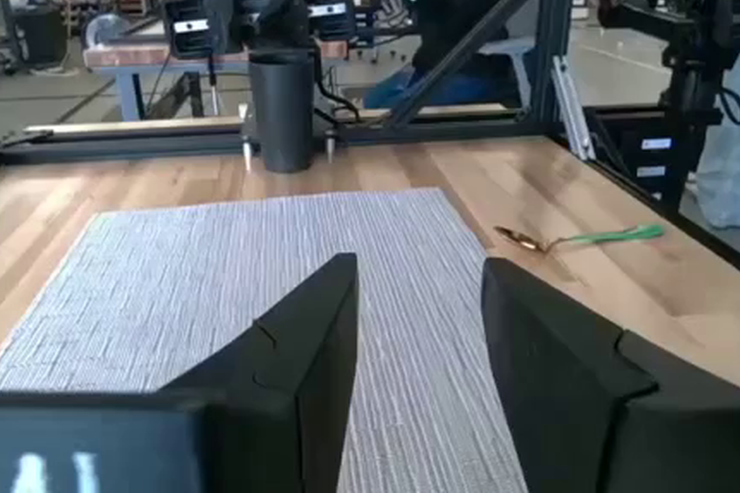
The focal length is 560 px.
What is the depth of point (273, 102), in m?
0.667
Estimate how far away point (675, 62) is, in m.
0.905
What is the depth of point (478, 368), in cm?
36.1
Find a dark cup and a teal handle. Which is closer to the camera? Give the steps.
Dark cup: at (282, 69), depth ~ 64.8 cm
Teal handle: at (644, 232), depth ~ 53.2 cm
Comparison: 53.2 < 64.8
Answer: teal handle
